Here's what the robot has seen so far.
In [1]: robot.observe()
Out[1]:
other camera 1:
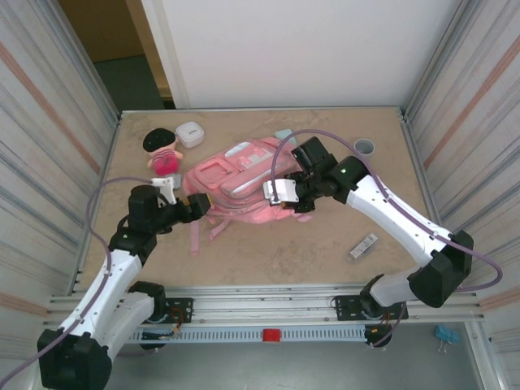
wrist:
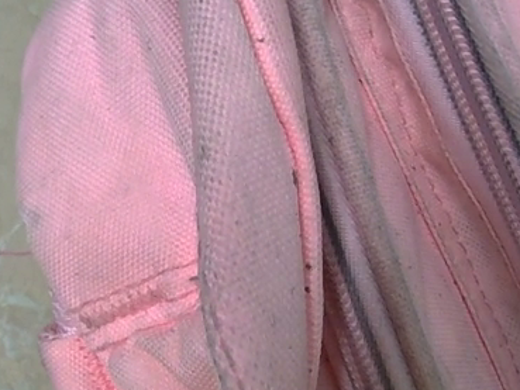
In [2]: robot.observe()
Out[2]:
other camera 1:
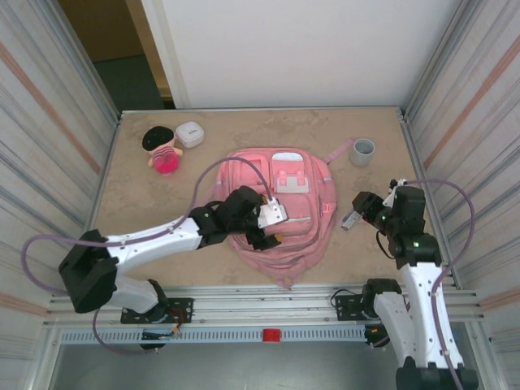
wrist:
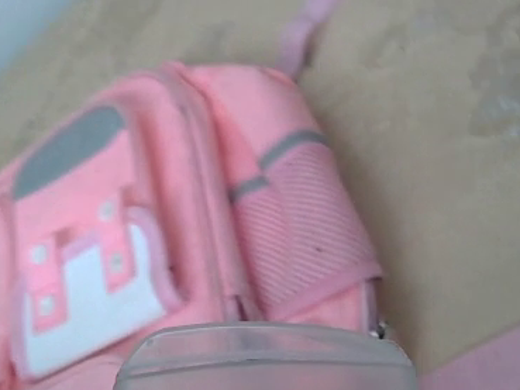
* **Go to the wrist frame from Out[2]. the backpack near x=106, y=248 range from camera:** 309 mm.
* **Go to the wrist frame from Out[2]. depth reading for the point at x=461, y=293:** 263 mm.
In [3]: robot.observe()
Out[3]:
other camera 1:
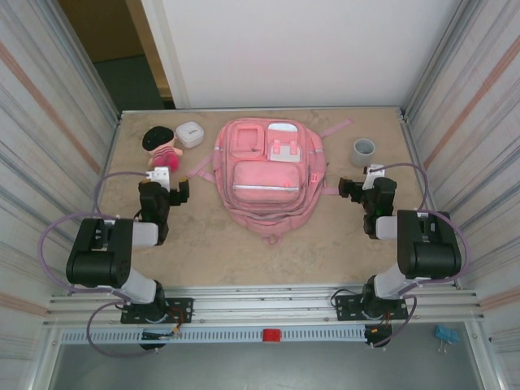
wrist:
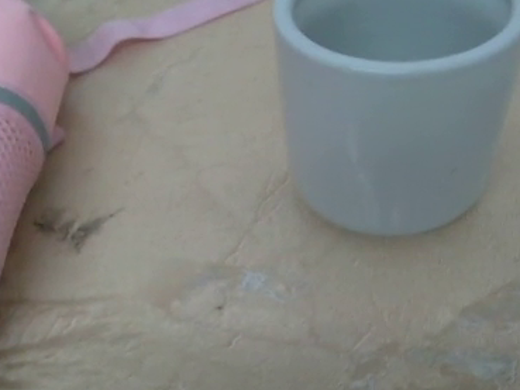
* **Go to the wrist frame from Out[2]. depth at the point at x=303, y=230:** 274 mm.
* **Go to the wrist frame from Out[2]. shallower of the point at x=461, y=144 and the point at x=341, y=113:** The point at x=461, y=144.
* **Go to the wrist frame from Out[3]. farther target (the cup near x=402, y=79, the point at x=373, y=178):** The point at x=373, y=178.
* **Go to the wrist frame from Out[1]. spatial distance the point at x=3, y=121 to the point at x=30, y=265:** 73 mm.
